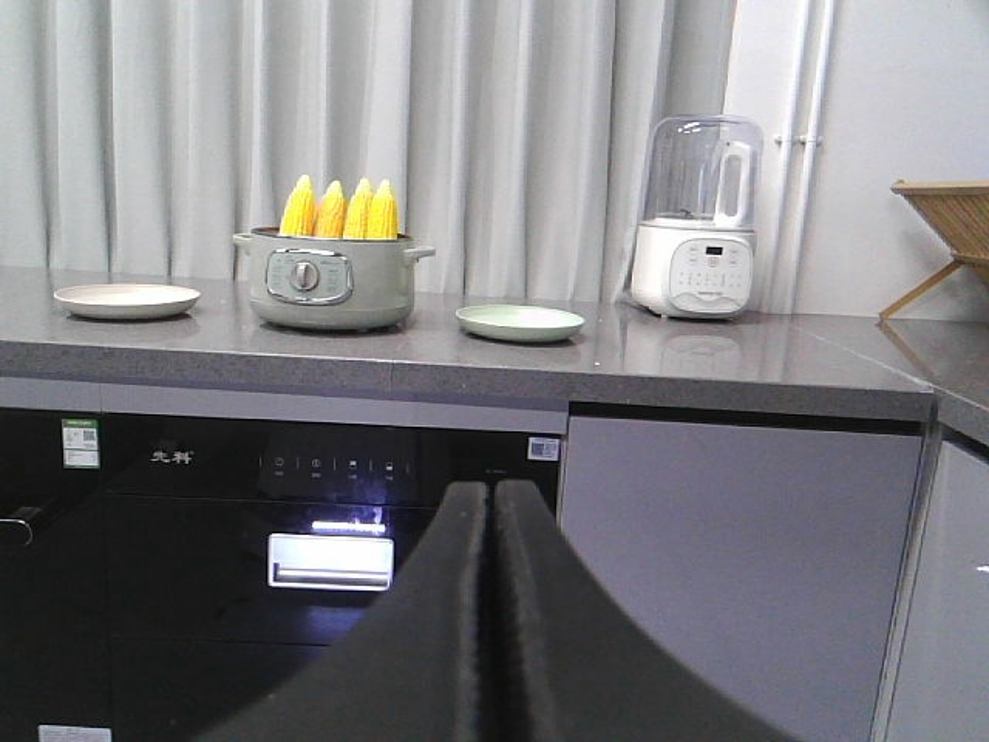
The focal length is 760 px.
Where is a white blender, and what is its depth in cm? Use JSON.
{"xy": [696, 238], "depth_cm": 135.2}
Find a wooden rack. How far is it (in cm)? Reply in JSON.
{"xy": [952, 207], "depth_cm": 137.5}
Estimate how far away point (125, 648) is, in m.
1.045
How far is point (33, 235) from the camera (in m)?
1.557
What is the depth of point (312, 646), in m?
1.051
